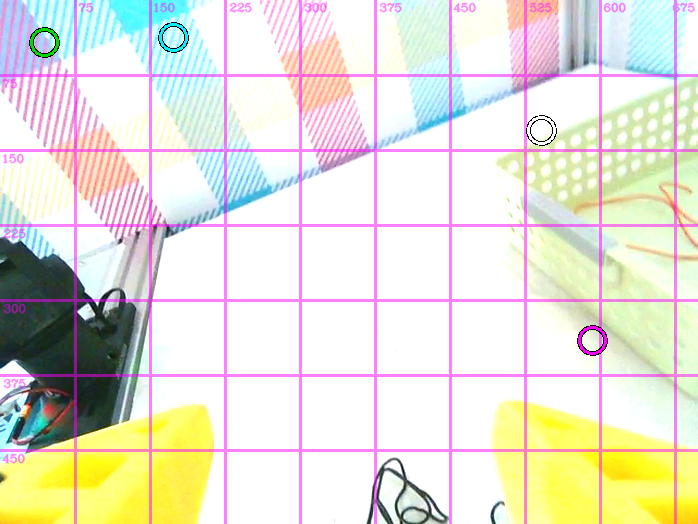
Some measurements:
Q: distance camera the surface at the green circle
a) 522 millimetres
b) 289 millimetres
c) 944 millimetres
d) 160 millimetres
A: a
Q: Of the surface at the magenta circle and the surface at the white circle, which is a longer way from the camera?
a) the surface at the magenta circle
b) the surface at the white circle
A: b
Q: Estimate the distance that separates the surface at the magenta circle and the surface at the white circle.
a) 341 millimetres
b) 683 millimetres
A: a
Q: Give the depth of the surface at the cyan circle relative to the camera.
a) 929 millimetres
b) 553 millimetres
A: b
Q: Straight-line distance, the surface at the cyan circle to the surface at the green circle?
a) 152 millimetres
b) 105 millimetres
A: a
